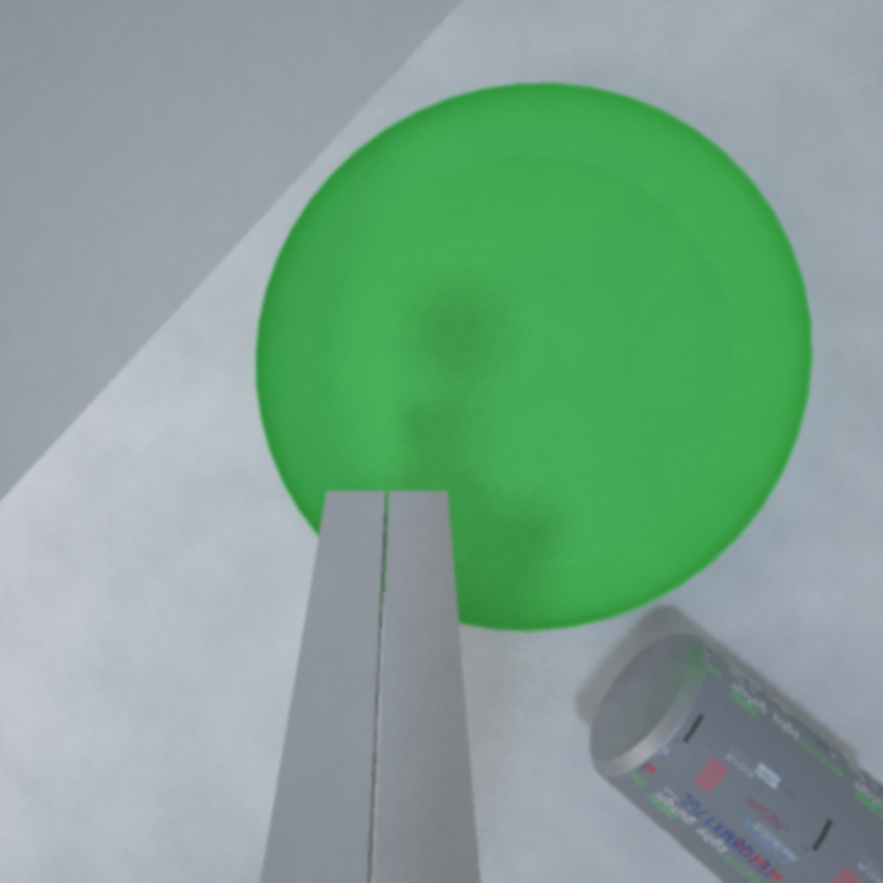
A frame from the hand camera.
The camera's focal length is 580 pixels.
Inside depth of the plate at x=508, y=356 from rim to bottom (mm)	21 mm
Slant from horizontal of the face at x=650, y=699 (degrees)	90 deg
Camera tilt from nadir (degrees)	9 deg
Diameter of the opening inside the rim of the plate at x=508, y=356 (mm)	265 mm
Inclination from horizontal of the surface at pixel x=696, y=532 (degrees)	31 deg
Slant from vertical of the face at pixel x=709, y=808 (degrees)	77 deg
